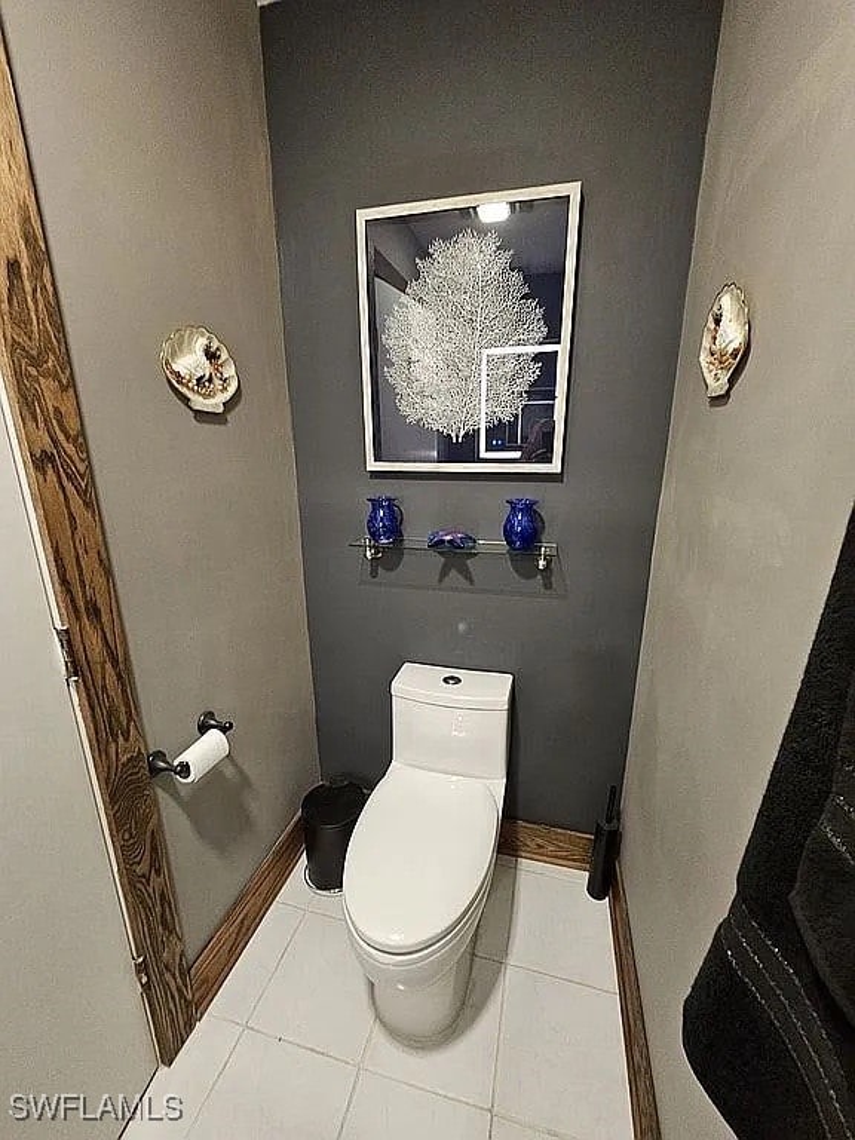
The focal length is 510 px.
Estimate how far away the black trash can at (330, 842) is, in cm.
163.2
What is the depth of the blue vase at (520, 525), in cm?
141.3
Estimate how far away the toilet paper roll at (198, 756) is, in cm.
119.2
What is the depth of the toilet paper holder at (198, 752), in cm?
113.1
